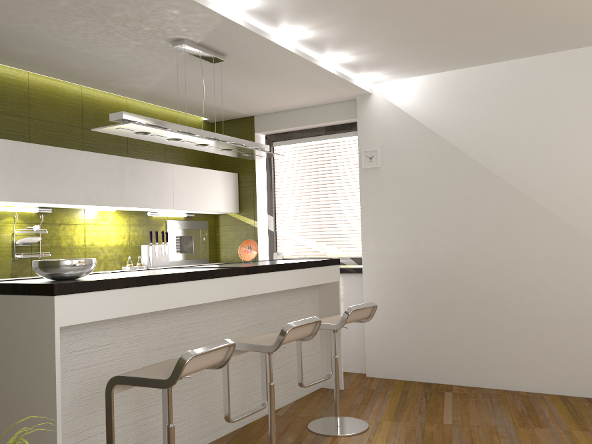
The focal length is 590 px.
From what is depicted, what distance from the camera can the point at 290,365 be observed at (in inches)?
188

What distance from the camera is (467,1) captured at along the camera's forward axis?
12.2 feet

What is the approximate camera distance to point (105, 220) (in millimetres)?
5227

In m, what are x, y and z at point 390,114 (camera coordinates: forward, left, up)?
(5.50, -0.87, 1.00)

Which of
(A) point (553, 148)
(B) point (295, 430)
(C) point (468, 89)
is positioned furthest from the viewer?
(C) point (468, 89)

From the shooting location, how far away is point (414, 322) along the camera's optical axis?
5.36m

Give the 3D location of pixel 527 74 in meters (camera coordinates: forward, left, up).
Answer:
(4.92, -1.90, 1.22)

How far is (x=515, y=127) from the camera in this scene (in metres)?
4.96

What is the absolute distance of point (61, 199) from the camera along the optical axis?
4436 mm

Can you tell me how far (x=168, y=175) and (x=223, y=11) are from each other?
2.22 meters

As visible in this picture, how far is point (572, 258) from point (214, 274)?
9.56 ft

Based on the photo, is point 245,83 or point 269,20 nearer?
point 269,20

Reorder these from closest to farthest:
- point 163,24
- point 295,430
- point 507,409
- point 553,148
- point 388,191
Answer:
point 163,24, point 295,430, point 507,409, point 553,148, point 388,191

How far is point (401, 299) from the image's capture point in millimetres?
5425

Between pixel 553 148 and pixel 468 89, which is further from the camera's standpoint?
pixel 468 89

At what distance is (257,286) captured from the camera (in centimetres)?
403

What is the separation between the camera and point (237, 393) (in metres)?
4.13

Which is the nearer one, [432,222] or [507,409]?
[507,409]

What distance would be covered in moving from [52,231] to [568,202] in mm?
4146

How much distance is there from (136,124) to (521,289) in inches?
133

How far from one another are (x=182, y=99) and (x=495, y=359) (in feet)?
11.9

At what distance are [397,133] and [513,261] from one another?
5.03 feet

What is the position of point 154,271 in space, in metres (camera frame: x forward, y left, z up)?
(3.72, 0.90, -0.31)
